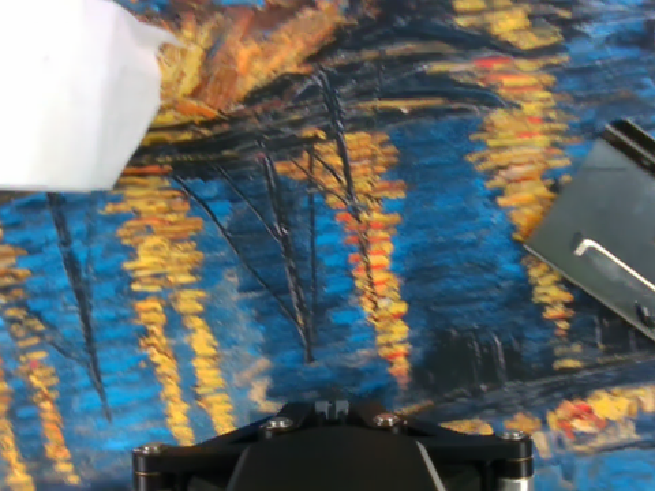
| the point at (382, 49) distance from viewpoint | 401 millimetres |
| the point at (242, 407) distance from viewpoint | 419 millimetres |
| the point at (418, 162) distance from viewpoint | 404 millimetres |
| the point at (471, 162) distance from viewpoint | 405 millimetres |
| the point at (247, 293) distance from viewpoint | 414 millimetres |
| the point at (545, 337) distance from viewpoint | 408 millimetres |
